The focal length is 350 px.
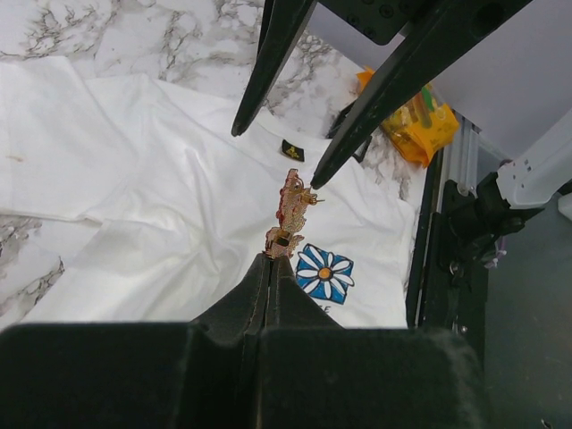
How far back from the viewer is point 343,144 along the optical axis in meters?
0.13

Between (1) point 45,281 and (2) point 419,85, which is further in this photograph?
(1) point 45,281

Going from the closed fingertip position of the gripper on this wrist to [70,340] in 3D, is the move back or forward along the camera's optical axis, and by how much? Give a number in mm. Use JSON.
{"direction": "back", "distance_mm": 116}

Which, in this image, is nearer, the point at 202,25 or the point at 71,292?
the point at 71,292

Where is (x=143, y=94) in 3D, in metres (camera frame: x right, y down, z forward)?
(-0.192, -0.165, 0.461)

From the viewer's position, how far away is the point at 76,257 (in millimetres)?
354

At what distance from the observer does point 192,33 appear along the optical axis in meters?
0.55

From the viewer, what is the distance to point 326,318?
0.08 metres

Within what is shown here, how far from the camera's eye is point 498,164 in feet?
2.58

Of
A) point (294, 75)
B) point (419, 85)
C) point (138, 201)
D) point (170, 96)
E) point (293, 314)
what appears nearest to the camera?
point (293, 314)

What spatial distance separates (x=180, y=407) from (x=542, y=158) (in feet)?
1.71

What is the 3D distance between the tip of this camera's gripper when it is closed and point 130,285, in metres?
0.27

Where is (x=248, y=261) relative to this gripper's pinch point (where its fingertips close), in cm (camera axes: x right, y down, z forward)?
(-4.2, 3.4, 28.5)

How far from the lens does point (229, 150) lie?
0.47m

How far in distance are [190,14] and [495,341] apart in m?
0.73

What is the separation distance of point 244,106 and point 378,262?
417 millimetres

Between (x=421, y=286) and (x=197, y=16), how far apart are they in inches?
22.45

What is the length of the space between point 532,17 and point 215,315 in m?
0.77

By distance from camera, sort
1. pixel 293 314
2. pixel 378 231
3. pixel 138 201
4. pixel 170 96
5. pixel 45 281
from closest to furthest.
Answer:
pixel 293 314
pixel 45 281
pixel 138 201
pixel 170 96
pixel 378 231

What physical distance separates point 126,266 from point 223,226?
11.4cm

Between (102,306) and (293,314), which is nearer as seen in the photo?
(293,314)

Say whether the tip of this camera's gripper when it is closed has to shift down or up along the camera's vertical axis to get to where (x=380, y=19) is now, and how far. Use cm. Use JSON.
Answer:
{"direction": "up", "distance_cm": 10.7}

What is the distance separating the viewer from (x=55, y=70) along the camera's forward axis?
409 mm

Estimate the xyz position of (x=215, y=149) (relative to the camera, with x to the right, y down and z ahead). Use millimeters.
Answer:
(-95, -91, 460)

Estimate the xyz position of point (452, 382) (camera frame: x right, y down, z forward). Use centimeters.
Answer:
(1.4, 1.4, 3.0)

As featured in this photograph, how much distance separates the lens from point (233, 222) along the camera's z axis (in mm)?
424

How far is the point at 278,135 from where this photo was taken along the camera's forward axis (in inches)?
21.24
